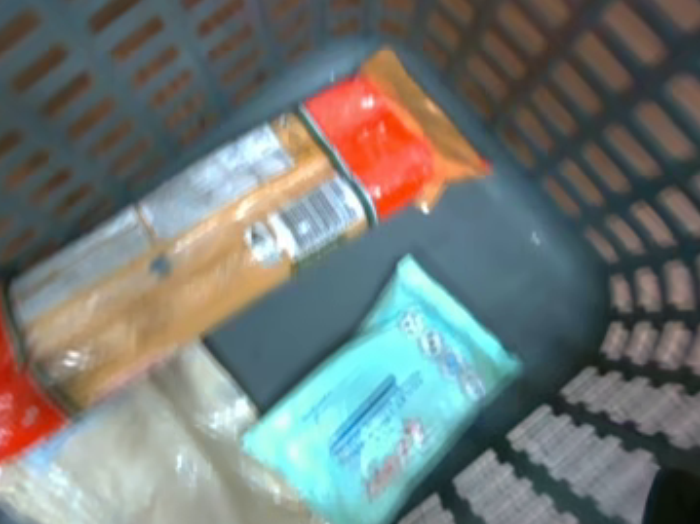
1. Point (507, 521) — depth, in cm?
26.6 centimetres, roughly.
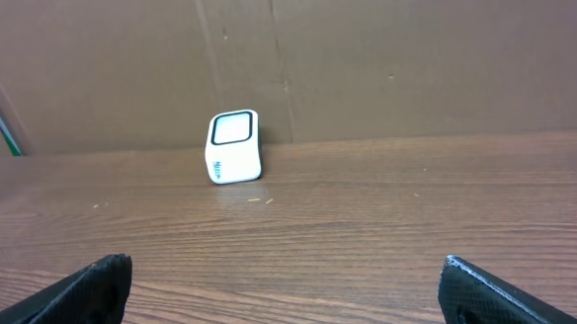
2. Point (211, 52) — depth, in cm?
62.3 centimetres, roughly.
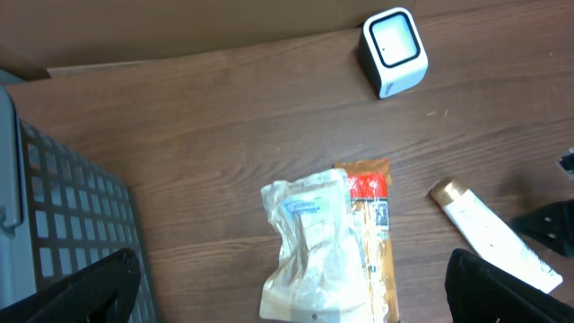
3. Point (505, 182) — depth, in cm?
49.0 centimetres, roughly.
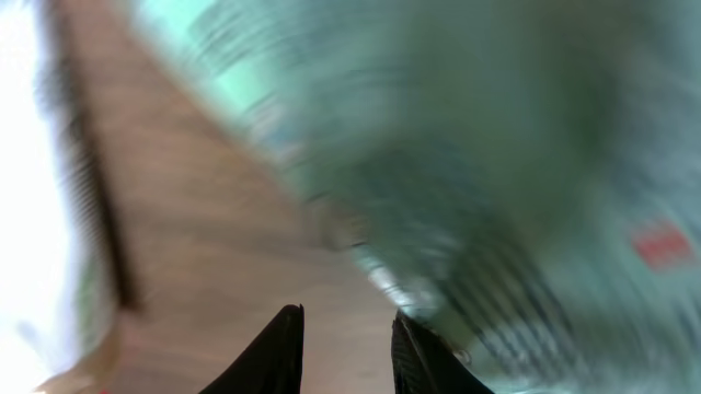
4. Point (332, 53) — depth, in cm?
7.6 centimetres, roughly.
